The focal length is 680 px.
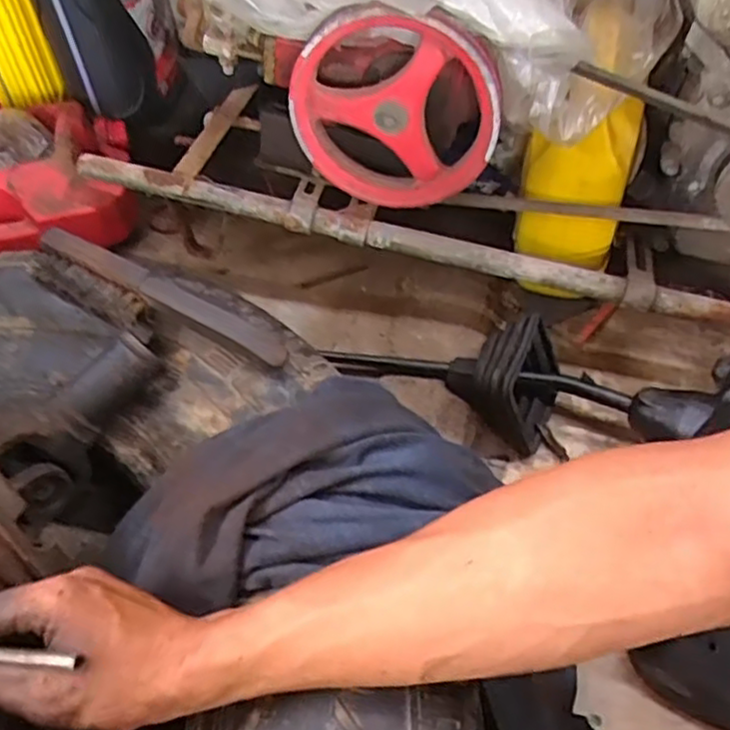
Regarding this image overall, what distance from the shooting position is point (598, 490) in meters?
0.294

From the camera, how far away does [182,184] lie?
67.9 cm

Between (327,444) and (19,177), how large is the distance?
0.534 m

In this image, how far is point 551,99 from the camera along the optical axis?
21.97 inches

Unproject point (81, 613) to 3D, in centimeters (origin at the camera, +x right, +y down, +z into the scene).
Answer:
(-13.9, 12.1, 34.7)

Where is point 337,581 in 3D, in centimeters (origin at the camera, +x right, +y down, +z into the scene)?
(-1.3, 10.3, 33.6)

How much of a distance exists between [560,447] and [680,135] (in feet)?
1.020

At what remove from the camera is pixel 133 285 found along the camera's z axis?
502 mm

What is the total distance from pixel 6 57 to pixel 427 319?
0.607m

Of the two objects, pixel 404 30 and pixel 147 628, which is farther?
pixel 404 30

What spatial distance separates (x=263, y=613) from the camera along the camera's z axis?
0.341 m

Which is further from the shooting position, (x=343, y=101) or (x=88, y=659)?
(x=343, y=101)

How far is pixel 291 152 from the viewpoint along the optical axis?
0.686m

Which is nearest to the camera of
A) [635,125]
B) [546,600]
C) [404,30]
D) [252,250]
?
[546,600]

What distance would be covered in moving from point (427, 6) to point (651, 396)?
39.1cm

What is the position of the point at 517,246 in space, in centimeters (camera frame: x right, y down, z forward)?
(16.6, -12.9, 72.7)

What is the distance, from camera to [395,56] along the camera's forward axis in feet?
1.913

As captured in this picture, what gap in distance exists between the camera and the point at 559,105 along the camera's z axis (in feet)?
1.828

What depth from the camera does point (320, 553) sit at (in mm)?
390

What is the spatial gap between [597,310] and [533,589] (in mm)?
514

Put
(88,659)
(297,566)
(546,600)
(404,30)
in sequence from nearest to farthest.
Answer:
(546,600), (88,659), (297,566), (404,30)

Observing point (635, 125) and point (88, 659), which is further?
point (635, 125)

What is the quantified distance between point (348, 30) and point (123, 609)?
446 millimetres
